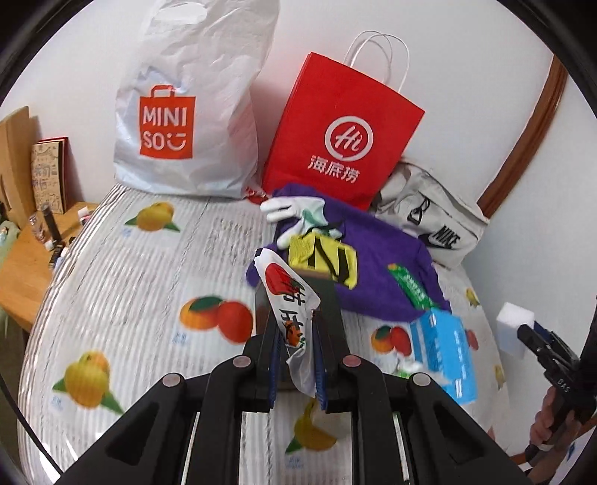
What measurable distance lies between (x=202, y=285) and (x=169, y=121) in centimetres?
21.1

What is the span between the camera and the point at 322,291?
0.24 metres

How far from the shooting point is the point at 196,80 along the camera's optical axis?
0.18 meters

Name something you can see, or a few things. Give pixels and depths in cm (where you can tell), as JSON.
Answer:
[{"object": "wooden shelf", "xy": [22, 261]}, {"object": "white MINISO bag", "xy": [179, 123], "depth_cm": 21.8}, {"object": "fruit-print tablecloth", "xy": [131, 284], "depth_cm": 21.9}]

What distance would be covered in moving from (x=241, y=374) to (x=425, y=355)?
314mm

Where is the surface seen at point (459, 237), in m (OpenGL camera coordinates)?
(0.405, 0.055, -0.456)

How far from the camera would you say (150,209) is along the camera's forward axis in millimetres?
295

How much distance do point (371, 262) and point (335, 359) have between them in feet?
1.13

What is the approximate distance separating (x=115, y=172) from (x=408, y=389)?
0.46 meters

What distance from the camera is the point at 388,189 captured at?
0.45 metres

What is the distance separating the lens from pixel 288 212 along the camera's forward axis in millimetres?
326

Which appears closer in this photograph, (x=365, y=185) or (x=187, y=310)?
(x=187, y=310)

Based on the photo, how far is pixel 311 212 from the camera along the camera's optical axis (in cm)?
35.4

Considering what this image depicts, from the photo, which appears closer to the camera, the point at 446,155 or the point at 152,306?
the point at 152,306

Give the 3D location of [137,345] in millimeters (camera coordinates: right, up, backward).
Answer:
(-162, -88, -182)

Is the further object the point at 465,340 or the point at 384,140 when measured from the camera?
the point at 384,140

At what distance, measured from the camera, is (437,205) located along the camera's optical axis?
0.41 m

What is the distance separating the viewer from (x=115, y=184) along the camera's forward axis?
305mm
